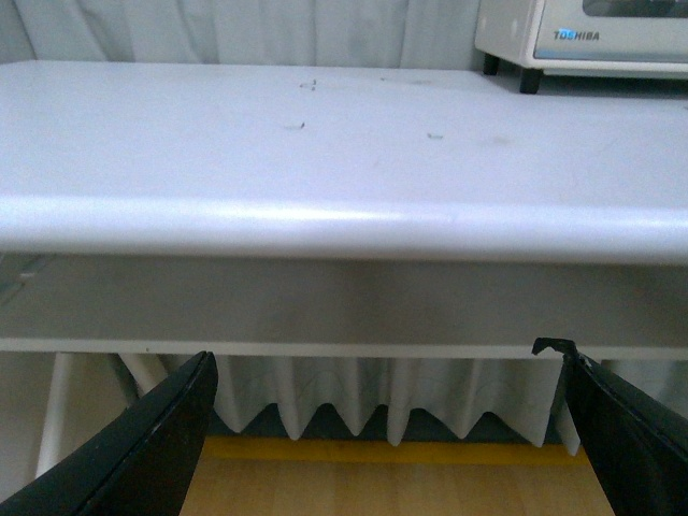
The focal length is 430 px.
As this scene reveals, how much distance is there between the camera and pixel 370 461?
34.80 inches

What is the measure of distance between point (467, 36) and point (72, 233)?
0.565 metres

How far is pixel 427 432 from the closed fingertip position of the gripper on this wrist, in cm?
88.6

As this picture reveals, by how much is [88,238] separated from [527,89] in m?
0.462

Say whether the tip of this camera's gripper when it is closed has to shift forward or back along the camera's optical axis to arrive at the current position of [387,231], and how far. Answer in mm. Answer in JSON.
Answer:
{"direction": "forward", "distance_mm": 126}

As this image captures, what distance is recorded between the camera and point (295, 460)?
0.881 m

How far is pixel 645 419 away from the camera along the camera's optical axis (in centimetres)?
7.5

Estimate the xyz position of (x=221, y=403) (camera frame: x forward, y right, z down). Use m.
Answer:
(0.845, -0.240, 0.275)

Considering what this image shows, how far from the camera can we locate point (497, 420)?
90.0 cm

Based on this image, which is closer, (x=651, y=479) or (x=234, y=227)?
(x=651, y=479)

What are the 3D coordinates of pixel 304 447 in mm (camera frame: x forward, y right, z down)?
(896, -81, 384)

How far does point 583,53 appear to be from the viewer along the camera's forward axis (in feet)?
1.437

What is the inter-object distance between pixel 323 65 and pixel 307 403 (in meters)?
0.625

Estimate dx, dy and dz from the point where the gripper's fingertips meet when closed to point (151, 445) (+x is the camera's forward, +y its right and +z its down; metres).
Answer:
(-0.030, -0.041, 0.009)

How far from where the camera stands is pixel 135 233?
0.226m

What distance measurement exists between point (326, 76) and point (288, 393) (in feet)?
1.913

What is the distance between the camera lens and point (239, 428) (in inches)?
34.20

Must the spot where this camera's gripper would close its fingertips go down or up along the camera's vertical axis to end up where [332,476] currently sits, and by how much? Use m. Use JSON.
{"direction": "down", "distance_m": 0.409}

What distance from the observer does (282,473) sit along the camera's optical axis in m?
0.867

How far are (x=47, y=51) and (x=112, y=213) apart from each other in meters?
0.536

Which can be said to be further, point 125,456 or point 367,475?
point 367,475

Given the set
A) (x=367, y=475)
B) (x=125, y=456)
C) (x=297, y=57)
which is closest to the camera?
(x=125, y=456)

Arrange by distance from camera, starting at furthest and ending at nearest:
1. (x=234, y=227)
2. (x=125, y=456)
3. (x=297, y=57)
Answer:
(x=297, y=57)
(x=234, y=227)
(x=125, y=456)

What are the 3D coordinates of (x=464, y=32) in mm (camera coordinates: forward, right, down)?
(585, 167, -318)

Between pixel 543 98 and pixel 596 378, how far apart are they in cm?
44.7

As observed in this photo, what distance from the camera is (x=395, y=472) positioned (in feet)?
2.862

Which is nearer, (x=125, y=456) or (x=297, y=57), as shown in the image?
(x=125, y=456)
